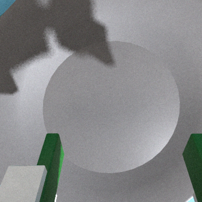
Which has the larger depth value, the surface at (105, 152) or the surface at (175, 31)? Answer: the surface at (105, 152)
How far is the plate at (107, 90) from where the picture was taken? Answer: 16.8 centimeters
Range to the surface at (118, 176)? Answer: 18.8 centimeters
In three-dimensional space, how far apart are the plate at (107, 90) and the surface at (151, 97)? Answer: 4.0 centimeters
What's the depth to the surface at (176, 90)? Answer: 17.1 centimeters
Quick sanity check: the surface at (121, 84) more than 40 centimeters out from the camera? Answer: no
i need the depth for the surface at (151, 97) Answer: 17.2 centimeters
